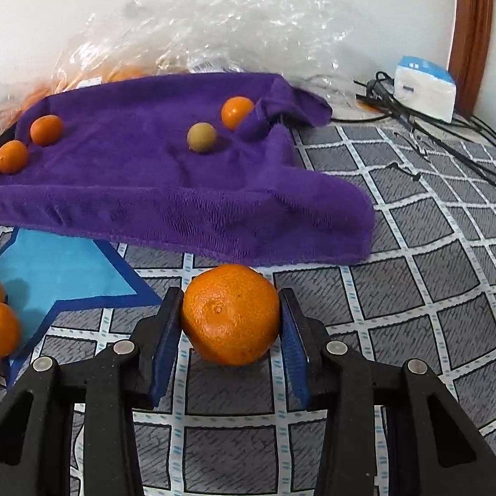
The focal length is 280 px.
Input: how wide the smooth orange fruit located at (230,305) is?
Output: 1.5 in
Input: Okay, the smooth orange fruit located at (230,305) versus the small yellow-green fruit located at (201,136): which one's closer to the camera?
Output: The smooth orange fruit
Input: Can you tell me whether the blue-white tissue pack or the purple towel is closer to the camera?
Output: The purple towel
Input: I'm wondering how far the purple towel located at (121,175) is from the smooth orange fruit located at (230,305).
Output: 6.0 in
